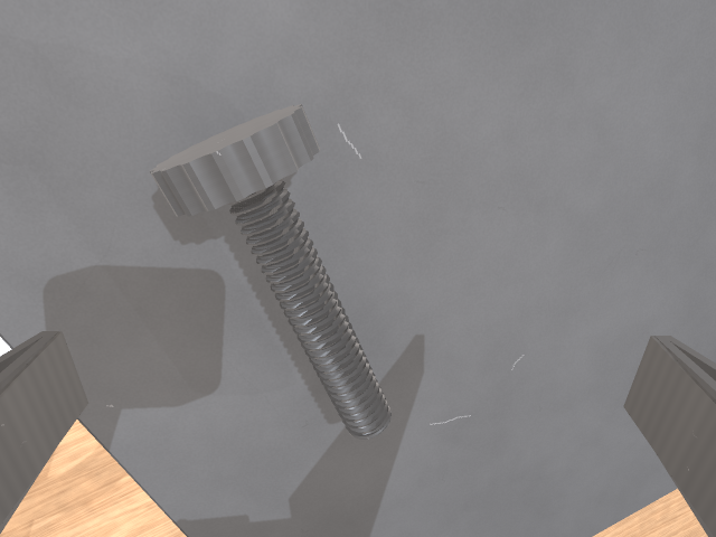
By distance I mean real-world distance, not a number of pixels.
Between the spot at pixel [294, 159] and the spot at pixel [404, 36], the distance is 5.7 cm.
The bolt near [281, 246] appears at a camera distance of 11.1 cm.
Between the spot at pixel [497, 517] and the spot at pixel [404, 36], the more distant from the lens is the spot at pixel [497, 517].
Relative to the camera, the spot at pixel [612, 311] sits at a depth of 18.5 cm.
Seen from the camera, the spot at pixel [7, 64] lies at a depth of 10.5 cm.
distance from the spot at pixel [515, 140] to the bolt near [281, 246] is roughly 8.6 cm
